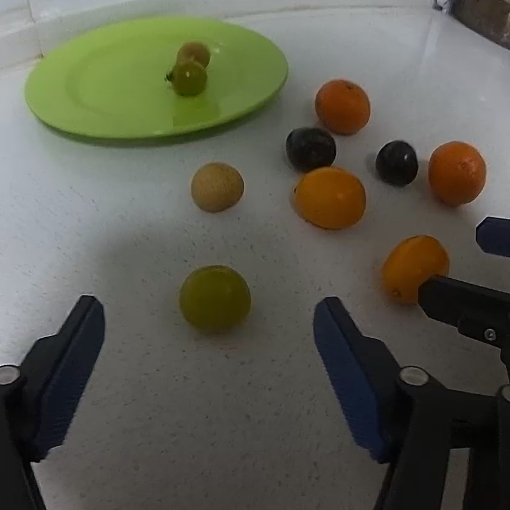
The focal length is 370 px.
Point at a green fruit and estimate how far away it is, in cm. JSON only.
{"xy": [214, 297], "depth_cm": 14.1}
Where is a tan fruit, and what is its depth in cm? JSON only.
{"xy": [193, 53], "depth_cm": 28.3}
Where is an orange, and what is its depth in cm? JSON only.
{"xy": [414, 268], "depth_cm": 14.6}
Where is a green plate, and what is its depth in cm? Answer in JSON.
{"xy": [104, 96], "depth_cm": 27.8}
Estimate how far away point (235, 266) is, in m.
0.177
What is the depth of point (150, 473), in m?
0.111
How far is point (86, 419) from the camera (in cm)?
12.5
